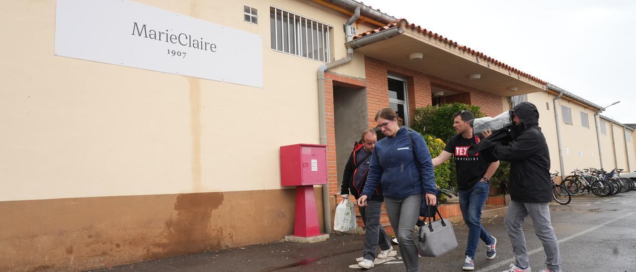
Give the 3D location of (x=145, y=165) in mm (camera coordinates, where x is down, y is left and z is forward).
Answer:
(415, 2426, 6027)

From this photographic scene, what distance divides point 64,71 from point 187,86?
5.41 feet

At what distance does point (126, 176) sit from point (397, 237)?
12.5ft

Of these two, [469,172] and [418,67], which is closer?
[469,172]

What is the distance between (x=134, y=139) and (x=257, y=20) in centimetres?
315

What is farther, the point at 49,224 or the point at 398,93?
the point at 398,93

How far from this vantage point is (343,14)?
9.47 meters

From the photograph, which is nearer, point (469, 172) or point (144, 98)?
point (469, 172)

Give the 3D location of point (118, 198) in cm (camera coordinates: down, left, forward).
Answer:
(84, 267, 573)

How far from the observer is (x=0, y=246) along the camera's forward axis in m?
4.83

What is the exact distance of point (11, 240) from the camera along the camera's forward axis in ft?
16.1

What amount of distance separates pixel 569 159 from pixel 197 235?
19.4m

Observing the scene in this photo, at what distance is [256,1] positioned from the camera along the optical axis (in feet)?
25.5

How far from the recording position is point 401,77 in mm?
11234

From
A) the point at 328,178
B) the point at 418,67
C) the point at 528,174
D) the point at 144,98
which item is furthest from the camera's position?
the point at 418,67

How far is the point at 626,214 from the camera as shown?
10016mm

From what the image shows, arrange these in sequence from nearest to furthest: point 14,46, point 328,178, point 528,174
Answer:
point 528,174 → point 14,46 → point 328,178

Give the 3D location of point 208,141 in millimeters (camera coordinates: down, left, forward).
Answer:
(90, 1709, 6723)

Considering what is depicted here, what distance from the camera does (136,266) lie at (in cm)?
559

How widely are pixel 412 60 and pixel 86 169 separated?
741 centimetres

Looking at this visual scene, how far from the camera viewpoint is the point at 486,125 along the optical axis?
15.4 feet

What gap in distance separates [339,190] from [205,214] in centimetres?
321

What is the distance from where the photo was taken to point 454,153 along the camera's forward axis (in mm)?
5082
